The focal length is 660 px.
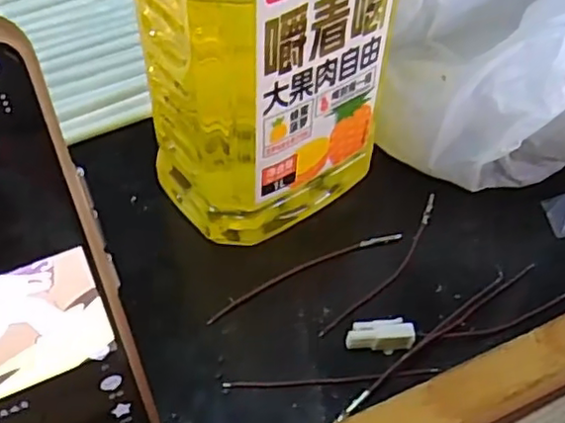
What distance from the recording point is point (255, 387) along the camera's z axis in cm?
25.2

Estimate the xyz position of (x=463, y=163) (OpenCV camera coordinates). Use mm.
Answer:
(81, -22, 300)

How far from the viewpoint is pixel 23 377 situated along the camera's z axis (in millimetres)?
173

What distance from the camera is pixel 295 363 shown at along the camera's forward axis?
259 millimetres

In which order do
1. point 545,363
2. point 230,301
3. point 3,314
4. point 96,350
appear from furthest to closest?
point 230,301, point 545,363, point 96,350, point 3,314

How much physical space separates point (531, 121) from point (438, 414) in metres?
0.132

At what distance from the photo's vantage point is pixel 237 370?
0.257 m

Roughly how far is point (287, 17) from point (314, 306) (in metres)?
0.123

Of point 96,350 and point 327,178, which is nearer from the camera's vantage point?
point 96,350

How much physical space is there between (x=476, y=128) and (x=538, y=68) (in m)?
0.034

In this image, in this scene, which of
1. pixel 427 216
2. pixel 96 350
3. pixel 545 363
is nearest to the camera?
pixel 96 350

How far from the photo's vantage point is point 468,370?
23.3cm

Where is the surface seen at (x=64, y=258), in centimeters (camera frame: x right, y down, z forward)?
(-5.3, 1.1, 15.7)

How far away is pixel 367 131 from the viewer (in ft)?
0.940

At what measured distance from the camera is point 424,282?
286mm

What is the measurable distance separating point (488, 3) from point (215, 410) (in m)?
0.230

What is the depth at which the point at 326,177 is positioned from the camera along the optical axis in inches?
11.48

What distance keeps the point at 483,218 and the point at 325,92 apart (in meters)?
0.110

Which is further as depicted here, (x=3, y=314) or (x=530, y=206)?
(x=530, y=206)

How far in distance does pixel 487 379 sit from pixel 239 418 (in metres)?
0.090

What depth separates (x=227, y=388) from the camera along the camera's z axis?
251 millimetres

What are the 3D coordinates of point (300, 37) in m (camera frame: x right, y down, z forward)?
(0.006, -0.058, 0.218)

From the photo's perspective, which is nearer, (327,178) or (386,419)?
(386,419)
